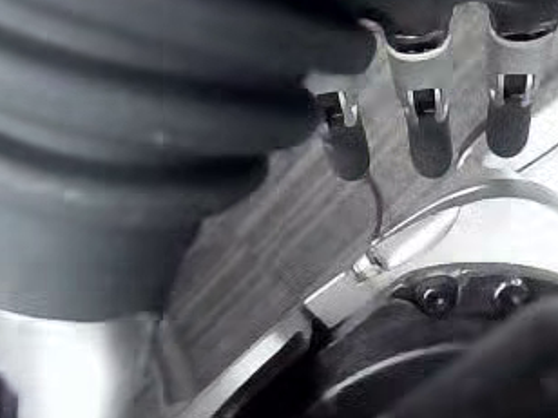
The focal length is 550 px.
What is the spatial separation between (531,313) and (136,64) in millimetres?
80

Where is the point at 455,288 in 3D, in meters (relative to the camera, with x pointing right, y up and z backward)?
(0.046, -0.020, -0.137)

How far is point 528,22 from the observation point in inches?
6.24

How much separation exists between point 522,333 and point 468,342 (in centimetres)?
2.7

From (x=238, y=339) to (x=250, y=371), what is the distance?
586mm

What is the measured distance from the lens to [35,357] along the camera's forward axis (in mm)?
95

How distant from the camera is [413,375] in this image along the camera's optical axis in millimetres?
108

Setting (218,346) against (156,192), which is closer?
(156,192)

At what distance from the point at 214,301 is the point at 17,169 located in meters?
0.63

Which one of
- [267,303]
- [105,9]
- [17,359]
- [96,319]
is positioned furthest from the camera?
[267,303]

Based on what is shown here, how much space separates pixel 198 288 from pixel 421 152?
0.49 metres

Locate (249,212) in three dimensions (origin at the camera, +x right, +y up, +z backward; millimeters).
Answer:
(-32, -6, -655)

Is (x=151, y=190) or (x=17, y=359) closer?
(x=151, y=190)

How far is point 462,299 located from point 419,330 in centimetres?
1.8

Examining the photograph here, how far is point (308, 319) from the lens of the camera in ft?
0.42

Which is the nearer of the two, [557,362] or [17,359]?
[557,362]

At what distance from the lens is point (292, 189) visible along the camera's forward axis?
0.63 meters

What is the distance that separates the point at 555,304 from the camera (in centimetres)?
9.2

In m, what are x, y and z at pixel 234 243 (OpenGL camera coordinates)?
(-0.050, -0.042, -0.664)

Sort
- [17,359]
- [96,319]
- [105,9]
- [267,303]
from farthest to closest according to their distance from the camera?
[267,303] > [17,359] > [96,319] > [105,9]

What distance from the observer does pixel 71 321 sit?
73mm

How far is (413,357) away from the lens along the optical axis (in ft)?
0.38

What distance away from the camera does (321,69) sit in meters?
0.07
